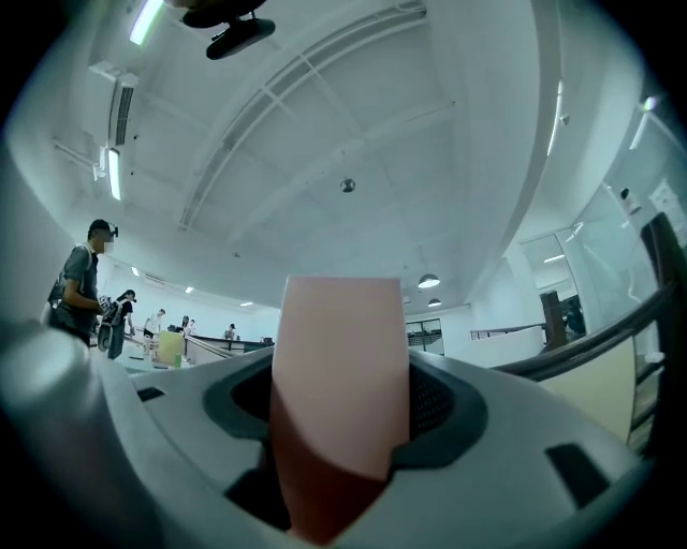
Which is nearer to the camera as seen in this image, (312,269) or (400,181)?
(400,181)

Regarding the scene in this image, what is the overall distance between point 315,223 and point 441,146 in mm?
2772

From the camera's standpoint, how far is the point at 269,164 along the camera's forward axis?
2113mm

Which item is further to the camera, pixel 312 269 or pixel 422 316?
pixel 422 316

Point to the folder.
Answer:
(341,366)

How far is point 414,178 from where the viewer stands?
2.424 meters

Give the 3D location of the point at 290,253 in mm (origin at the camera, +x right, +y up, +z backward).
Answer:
(-1567, 528, -4528)

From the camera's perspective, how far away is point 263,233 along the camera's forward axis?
3.636 metres

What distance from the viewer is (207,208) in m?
2.664

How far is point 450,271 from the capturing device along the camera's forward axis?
16.401ft

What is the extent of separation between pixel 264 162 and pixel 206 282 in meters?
3.166

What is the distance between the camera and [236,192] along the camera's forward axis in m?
2.479

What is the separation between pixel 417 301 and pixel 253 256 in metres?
6.152

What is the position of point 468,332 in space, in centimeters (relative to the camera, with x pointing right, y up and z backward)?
(496.6, -245.6, -533.0)

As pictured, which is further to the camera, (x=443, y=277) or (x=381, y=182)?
(x=443, y=277)

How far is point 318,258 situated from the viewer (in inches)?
190.66

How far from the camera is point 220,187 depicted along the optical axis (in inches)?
90.30

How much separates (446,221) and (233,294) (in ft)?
18.361
